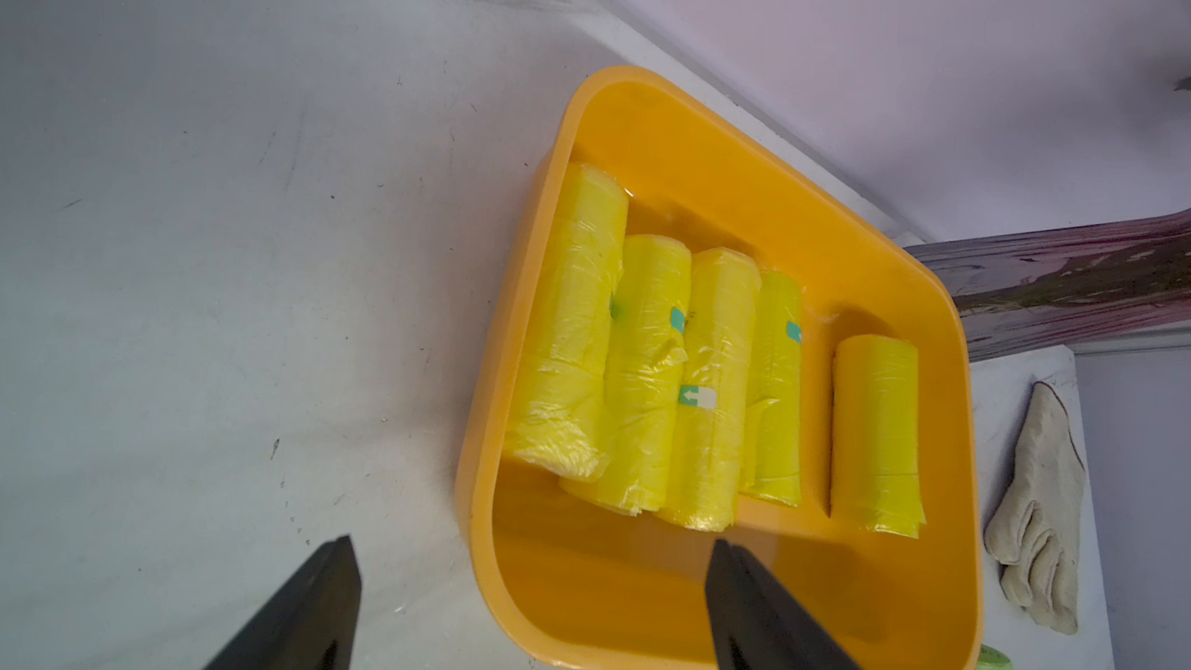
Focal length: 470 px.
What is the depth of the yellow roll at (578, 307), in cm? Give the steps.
True span ≈ 13.2 cm
Edge pixels: (552, 470), (601, 172)
Span in the image = sqrt((601 - 552)^2 + (470 - 172)^2) = 302 px
Distance = focal length * true span / span in the image = 470 * 13.2 / 302 = 20.5 cm
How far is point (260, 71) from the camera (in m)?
0.217
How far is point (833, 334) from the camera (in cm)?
38.6
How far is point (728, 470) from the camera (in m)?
0.239
